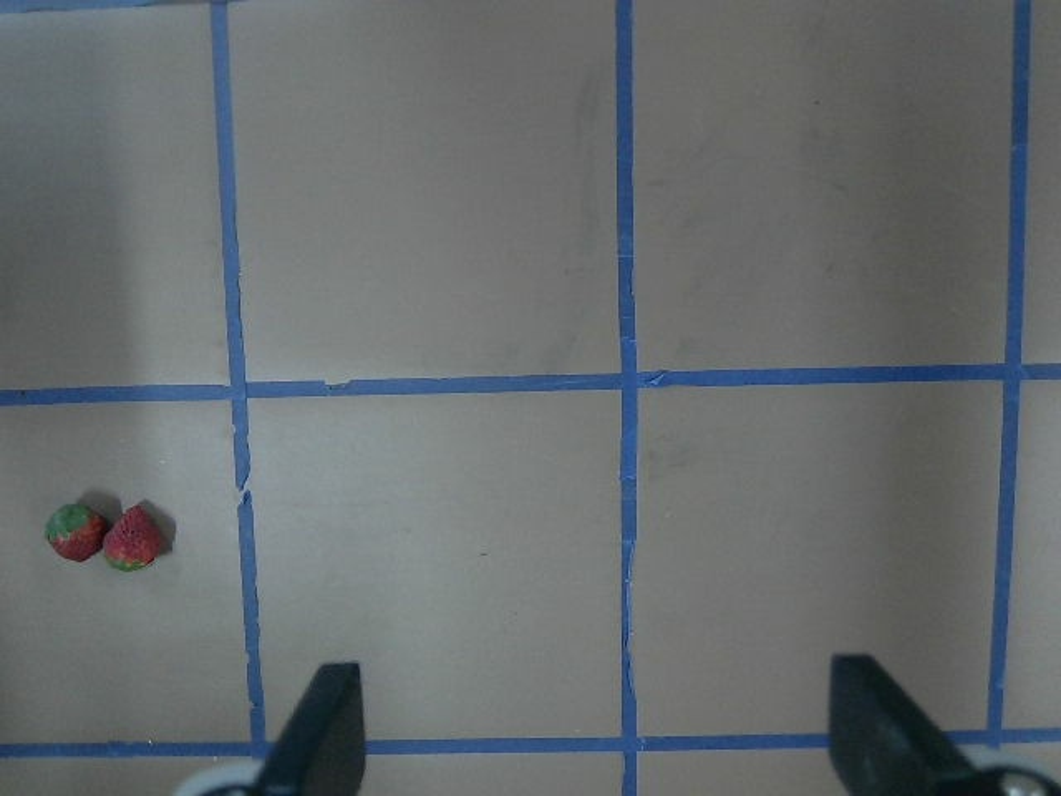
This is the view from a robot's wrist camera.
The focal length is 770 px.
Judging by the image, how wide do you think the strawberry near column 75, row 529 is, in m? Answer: 0.034 metres wide.
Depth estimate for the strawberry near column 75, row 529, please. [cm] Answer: Somewhere near 46.2 centimetres.
